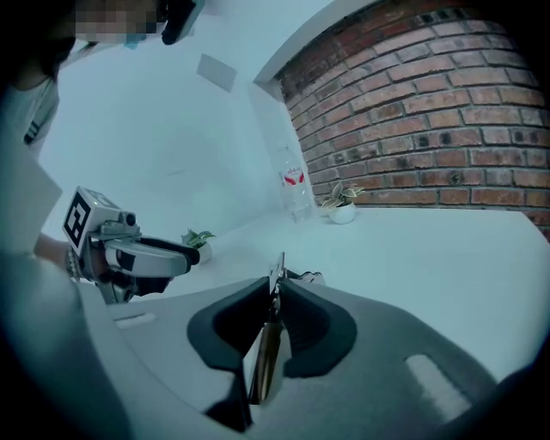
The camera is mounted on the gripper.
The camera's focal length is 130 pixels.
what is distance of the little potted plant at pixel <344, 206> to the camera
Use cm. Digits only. 24.8
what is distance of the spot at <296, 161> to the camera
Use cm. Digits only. 31.6
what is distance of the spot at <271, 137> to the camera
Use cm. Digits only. 53.3
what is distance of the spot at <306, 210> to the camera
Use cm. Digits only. 34.7
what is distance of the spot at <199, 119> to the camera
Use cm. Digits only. 47.4
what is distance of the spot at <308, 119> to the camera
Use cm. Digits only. 50.5
